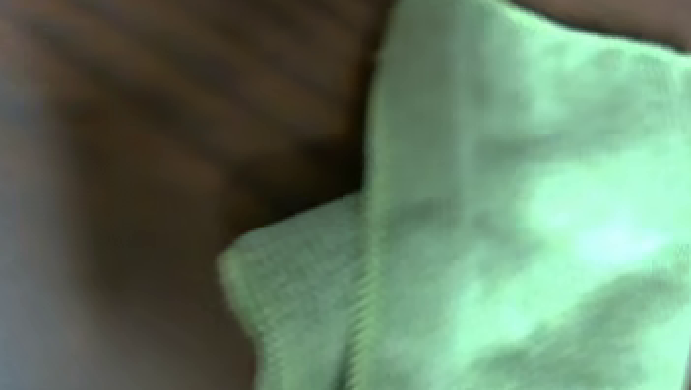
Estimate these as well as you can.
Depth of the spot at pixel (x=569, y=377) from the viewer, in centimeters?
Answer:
I'd estimate 19 cm.
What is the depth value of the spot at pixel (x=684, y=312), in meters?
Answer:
Roughly 0.21 m.
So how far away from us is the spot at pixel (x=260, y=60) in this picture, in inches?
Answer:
Estimated at 7 in.
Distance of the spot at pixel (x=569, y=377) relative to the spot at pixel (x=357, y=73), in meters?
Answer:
They're about 0.11 m apart.
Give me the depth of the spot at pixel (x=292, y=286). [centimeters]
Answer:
I'd say 15 cm.
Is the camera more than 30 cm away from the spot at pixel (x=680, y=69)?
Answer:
No.
